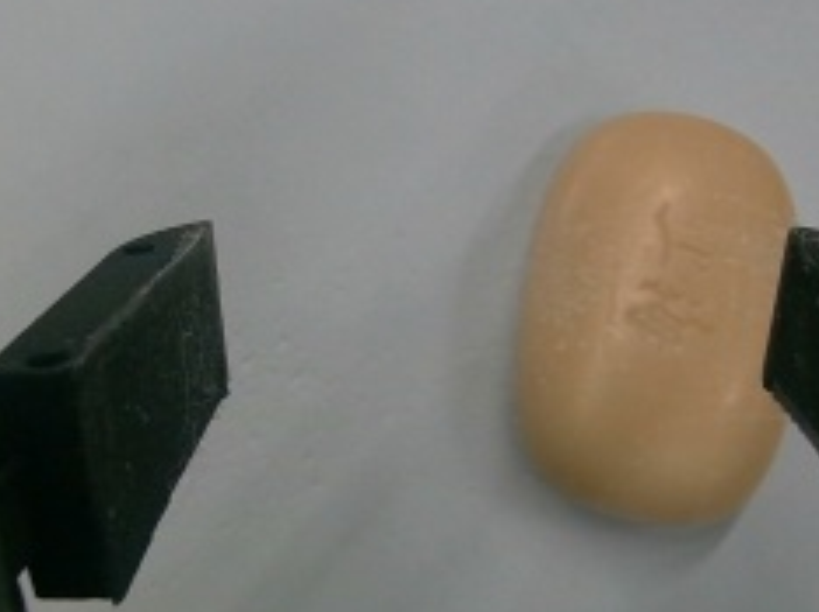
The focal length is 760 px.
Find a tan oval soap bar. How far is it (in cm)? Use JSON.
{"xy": [652, 417], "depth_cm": 14.7}
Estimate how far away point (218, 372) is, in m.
0.107
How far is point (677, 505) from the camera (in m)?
0.147
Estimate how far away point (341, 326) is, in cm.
17.9
